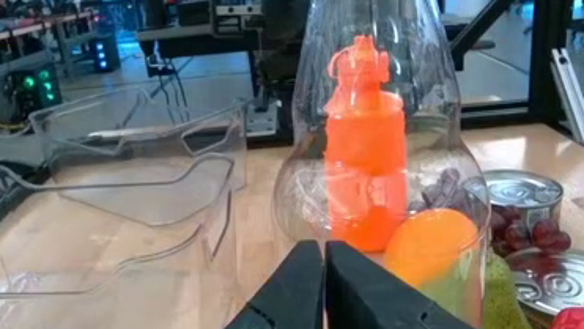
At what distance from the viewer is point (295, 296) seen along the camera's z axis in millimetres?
78

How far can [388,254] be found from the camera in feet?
0.49

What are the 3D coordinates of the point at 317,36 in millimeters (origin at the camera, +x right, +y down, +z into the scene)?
(8, -43, 172)

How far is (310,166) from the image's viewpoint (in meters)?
0.18

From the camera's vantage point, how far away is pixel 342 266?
0.298 ft

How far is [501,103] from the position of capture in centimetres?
78.8

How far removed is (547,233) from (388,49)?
291 mm

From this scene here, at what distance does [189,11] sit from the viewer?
119.2 cm

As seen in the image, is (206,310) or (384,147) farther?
(206,310)

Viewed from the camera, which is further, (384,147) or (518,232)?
(518,232)

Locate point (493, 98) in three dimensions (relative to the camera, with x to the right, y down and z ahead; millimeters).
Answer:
(317, -104, 816)

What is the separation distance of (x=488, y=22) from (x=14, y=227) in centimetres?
65.8

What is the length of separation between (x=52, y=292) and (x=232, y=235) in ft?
0.56

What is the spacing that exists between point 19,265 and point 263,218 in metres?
0.25

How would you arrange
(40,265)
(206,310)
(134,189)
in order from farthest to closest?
(134,189)
(40,265)
(206,310)

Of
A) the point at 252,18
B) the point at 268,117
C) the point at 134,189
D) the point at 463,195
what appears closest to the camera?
the point at 463,195

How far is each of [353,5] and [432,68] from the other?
0.105 ft

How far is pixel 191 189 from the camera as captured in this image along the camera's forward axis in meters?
0.60

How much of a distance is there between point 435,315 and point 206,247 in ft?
1.41

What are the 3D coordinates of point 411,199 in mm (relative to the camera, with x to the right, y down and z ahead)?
(36, 11, 157)

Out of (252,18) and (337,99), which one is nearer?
(337,99)

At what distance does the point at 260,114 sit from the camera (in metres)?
0.83

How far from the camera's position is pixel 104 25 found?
15.872 ft
